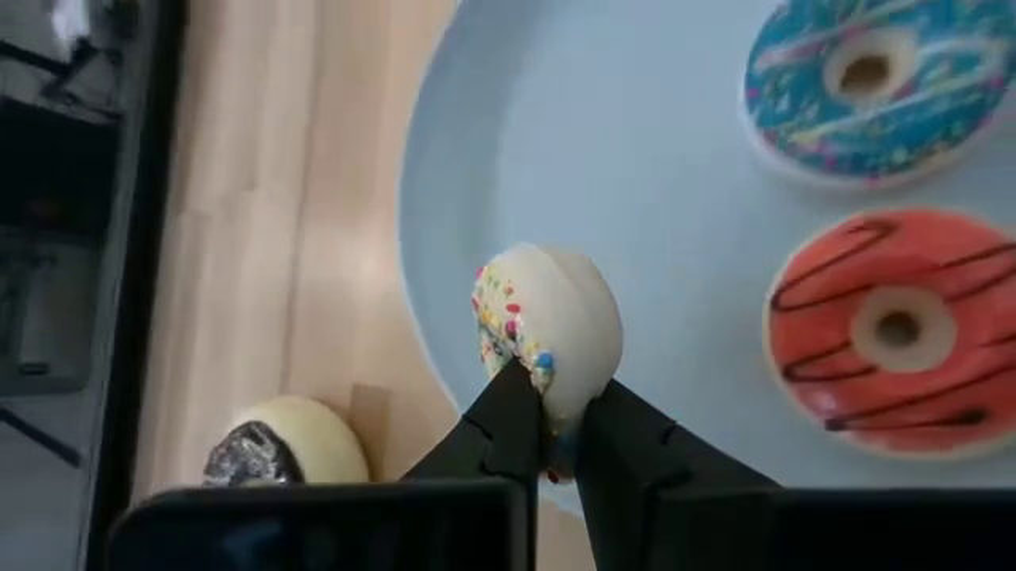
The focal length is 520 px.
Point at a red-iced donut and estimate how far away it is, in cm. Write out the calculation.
Pixel: (891, 324)
Edges: (890, 211), (890, 452)
Size in the image = 452 - 211 = 241 px
Real size ~ 4.7 cm
Depth = focal length * real size / size in the image = 520 * 4.7 / 241 = 10.1 cm
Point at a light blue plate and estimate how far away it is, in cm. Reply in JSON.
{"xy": [580, 151], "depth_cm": 15.8}
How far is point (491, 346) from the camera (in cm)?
10.6
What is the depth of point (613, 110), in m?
0.153
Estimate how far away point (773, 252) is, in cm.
12.5
